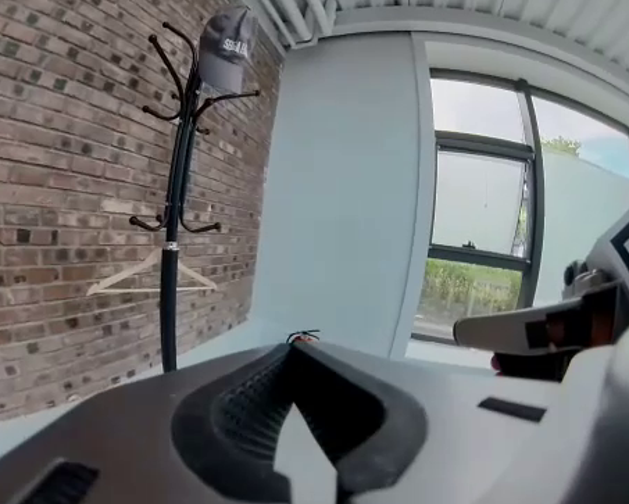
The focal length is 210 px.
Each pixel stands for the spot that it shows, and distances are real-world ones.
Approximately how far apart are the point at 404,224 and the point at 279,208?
2.841 ft

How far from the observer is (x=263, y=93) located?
1267 mm

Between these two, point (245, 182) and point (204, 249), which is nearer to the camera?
point (204, 249)

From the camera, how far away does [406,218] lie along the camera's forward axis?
126.5 centimetres

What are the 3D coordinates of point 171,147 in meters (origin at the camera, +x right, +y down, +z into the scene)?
(-0.617, -0.454, 0.726)

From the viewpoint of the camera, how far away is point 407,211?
125.9cm

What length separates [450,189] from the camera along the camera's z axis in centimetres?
154.7

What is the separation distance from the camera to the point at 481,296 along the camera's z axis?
1.50 meters

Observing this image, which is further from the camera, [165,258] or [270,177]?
[270,177]

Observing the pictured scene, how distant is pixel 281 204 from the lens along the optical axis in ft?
4.92

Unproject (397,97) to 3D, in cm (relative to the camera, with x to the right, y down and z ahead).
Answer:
(60.7, -105.9, 121.7)

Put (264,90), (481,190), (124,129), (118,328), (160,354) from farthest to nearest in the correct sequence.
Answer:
(481,190), (264,90), (160,354), (118,328), (124,129)

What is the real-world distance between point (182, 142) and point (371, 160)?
1149 millimetres

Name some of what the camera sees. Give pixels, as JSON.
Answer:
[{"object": "cap", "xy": [225, 32]}]

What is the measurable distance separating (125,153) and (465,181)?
217.6 cm

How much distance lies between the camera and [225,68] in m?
0.38

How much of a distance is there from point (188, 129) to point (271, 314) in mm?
1356

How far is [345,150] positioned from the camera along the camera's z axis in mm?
1348
